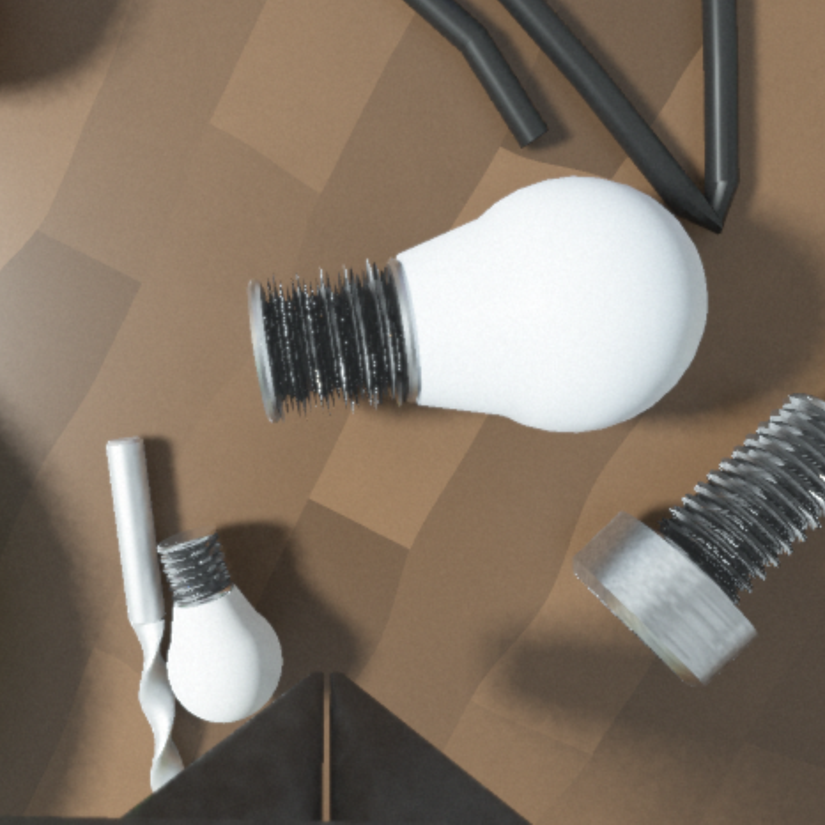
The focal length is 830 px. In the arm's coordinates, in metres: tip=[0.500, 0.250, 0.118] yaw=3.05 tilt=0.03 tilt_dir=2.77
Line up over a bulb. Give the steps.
Bulb: at (215, 632)
Going straight down, the gripper lands at: (323, 638)
Error right in the image ≈ -0.020 m
Error up in the image ≈ 0.008 m
Image right, in the arm's axes = (cos(yaw), sin(yaw)) = (cos(3.05), sin(3.05)) = (-0.996, 0.091)
Image up, in the arm's axes = (-sin(yaw), cos(yaw)) = (-0.091, -0.996)
Move = error right × image right + error up × image up = -0.020 × (-0.996, 0.091) + 0.008 × (-0.091, -0.996) = (0.019, -0.010) m
Goal = tip + move = (0.500, 0.250) + (0.019, -0.010) = (0.519, 0.240) m
Distance to move = √(0.019² + (-0.010)²) = 0.021 m
Lined up before moving (within 0.02 m)? 0.021 ≥ 0.02, so no
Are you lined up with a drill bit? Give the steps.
Drill bit: at (144, 595)
Going straight down, the gripper lands at: (323, 638)
Error right in the image ≈ -0.035 m
Error up in the image ≈ 0.012 m
Image right, in the arm's axes = (cos(yaw), sin(yaw)) = (cos(3.05), sin(3.05)) = (-0.996, 0.091)
Image up, in the arm's axes = (-sin(yaw), cos(yaw)) = (-0.091, -0.996)
Move = error right × image right + error up × image up = -0.035 × (-0.996, 0.091) + 0.012 × (-0.091, -0.996) = (0.034, -0.015) m
Goal = tip + move = (0.500, 0.250) + (0.034, -0.015) = (0.534, 0.235) m
Distance to move = √(0.034² + (-0.015)²) = 0.037 m
Lined up (within 0.02 m)? 0.037 ≥ 0.02, so no
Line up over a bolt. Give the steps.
Bolt: at (728, 535)
Going straight down, the gripper lands at: (323, 638)
Error right in the image ≈ 0.071 m
Error up in the image ≈ 0.028 m
Image right, in the arm's axes = (cos(yaw), sin(yaw)) = (cos(3.05), sin(3.05)) = (-0.996, 0.091)
Image up, in the arm's axes = (-sin(yaw), cos(yaw)) = (-0.091, -0.996)
Move = error right × image right + error up × image up = 0.071 × (-0.996, 0.091) + 0.028 × (-0.091, -0.996) = (-0.073, -0.021) m
Goal = tip + move = (0.500, 0.250) + (-0.073, -0.021) = (0.427, 0.229) m
Distance to move = √((-0.073)² + (-0.021)²) = 0.076 m
Lined up before moving (within 0.02 m)? 0.076 ≥ 0.02, so no
